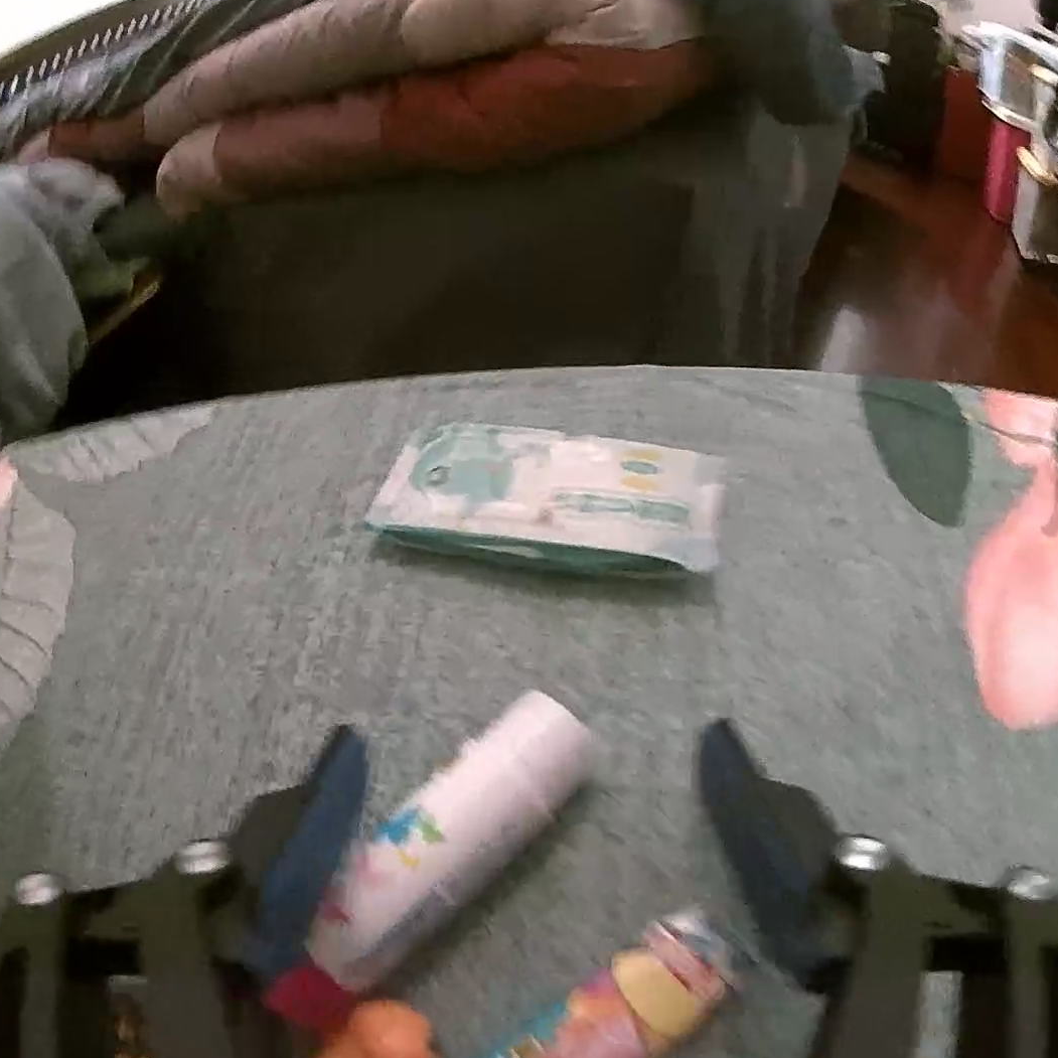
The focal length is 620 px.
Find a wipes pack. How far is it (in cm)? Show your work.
Position in the image: (550, 499)
Opposite edges: (383, 481), (718, 522)
Size in pixels = sqrt((718 - 383)**2 + (522 - 481)**2) = 337 px
Real size ~ 9.6 cm
Depth = focal length * real size / size in pixels = 620 * 9.6 / 337 = 17.7 cm
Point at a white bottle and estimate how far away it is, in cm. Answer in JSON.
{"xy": [473, 835], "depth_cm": 10.8}
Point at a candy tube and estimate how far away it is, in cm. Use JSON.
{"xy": [585, 1042], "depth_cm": 8.9}
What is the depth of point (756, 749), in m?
0.130
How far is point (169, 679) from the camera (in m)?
0.158
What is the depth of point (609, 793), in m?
0.129
